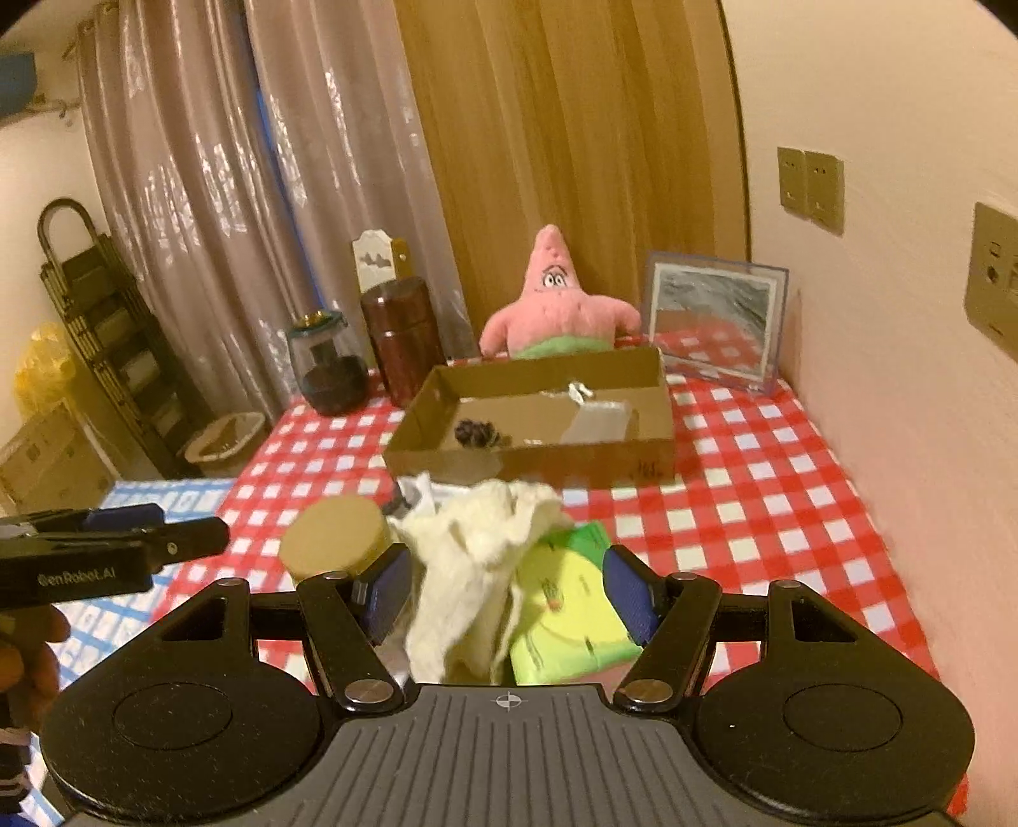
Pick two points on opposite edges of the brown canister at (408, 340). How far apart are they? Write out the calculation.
Physical size ≈ 10.3 cm
Edges: (374, 350), (437, 333)
Size in pixels = sqrt((437 - 374)^2 + (350 - 333)^2) = 65 px
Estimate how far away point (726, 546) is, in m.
0.42
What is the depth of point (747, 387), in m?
0.60
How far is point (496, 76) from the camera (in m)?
0.57
